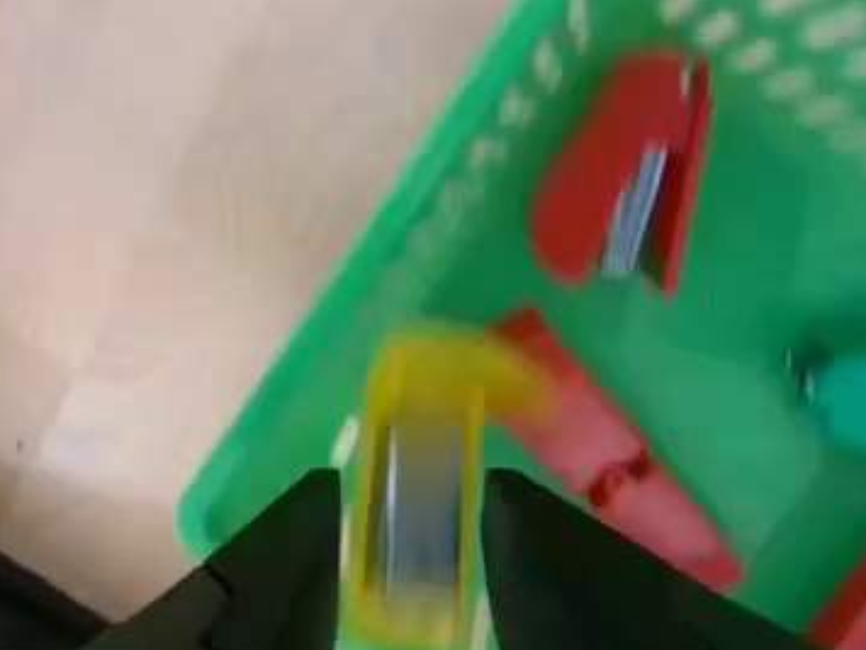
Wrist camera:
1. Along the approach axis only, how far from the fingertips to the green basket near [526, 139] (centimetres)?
5.2
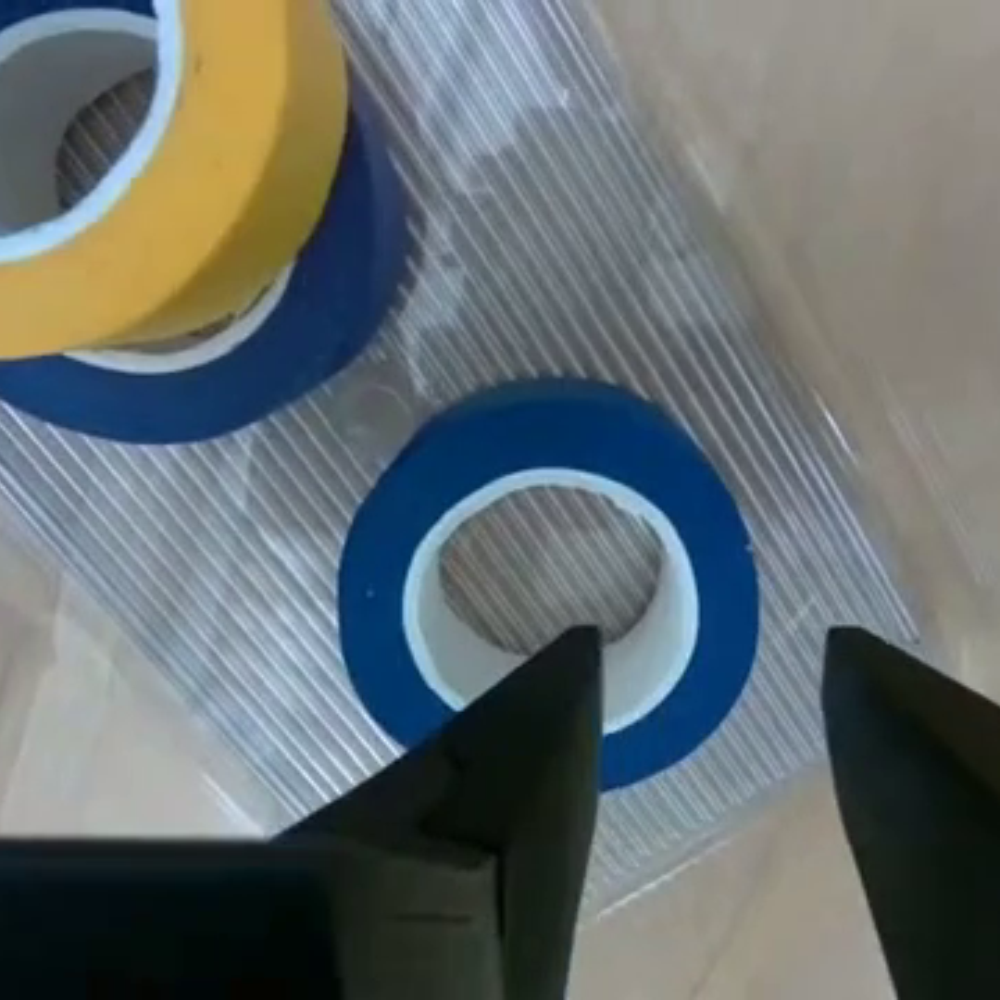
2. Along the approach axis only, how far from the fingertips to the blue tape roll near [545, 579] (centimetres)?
5.0
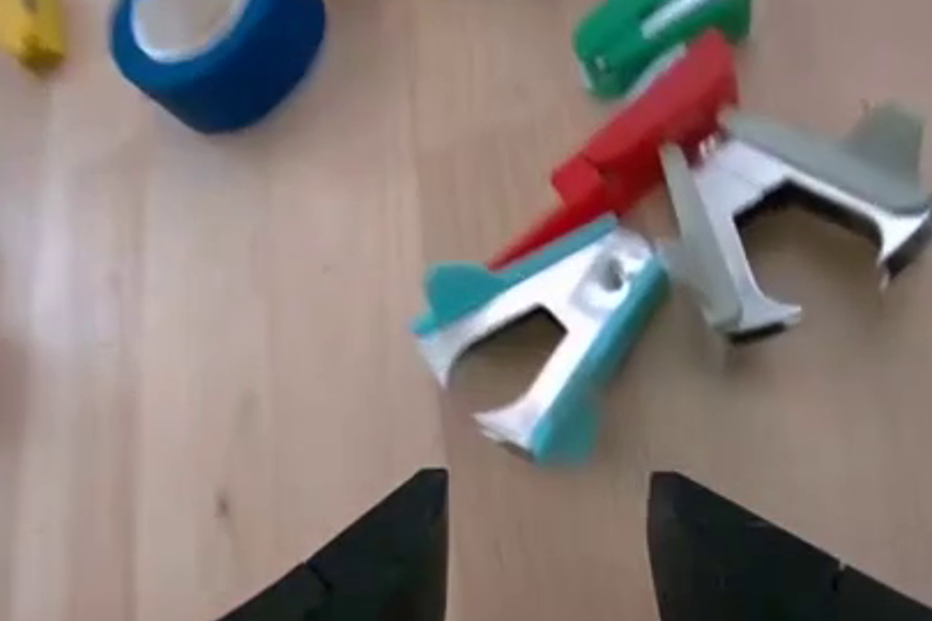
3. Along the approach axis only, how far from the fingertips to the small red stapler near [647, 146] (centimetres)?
7.1
